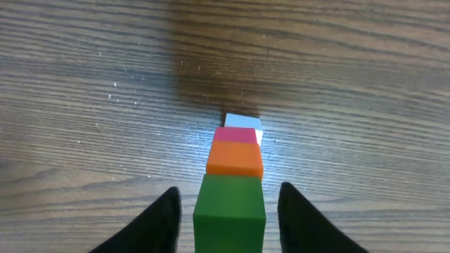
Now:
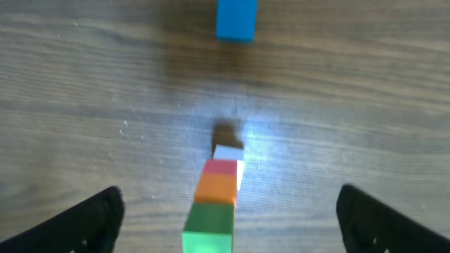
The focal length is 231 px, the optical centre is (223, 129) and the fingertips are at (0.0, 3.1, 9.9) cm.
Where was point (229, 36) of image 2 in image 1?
out of view
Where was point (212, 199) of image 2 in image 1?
[231, 171]
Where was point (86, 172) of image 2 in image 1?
[67, 146]
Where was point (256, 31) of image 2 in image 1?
out of view
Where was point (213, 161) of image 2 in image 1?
[225, 129]
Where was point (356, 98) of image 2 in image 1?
[400, 55]
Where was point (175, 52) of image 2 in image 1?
out of view
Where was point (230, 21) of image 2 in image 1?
out of view
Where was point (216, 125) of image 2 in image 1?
[226, 88]
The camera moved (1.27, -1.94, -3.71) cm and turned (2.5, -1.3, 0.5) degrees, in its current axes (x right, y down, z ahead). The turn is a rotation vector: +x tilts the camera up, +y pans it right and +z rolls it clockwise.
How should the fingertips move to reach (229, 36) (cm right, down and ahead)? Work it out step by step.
In image 1: out of view, so can't triangulate
Estimated depth ≈ 16.0 cm
Right of the camera = (x − centre x) × depth / focal length = (229 − 223) × 16.0 / 231 = 0.4 cm
Down from the camera = (y − centre y) × depth / focal length = (36 − 129) × 16.0 / 231 = -6.4 cm
From the fingertips = (right, down, depth) − fingertips = (0.4, -6.4, 16.0) − (0.0, 3.1, 9.9) = (0.4, -9.5, 6.1) cm
Would the fingertips close on that exact spot? no
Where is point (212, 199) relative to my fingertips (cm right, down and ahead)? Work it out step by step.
In image 1: (231, 171)
Lens distortion: small
Corrected for the turn = (231, 171) rotated by (-2.5, 1.3, -0.5) degrees = (237, 181)
Disparity in x = 237 − 212 = 25 px
Pixels from centre = 237 − 223 = 14 px
Depth = (focal length × move right − pixels from centre × move ahead) / disparity = (231 × 1.27 − 14 × (-3.71)) / 25 = (293.37 − (-51.94)) / 25 = 345.31 / 25 = 13.8 cm
Right of the camera = (x − centre x) × depth / focal length = (212 − 223) × 13.8 / 231 = -0.7 cm
Down from the camera = (y − centre y) × depth / focal length = (199 − 129) × 13.8 / 231 = 4.2 cm
From the fingertips = (right, down, depth) − fingertips = (-0.7, 4.2, 13.8) − (0.0, 3.1, 9.9) = (-0.7, 1.1, 3.9) cm
Would the fingertips close on that exact spot? no
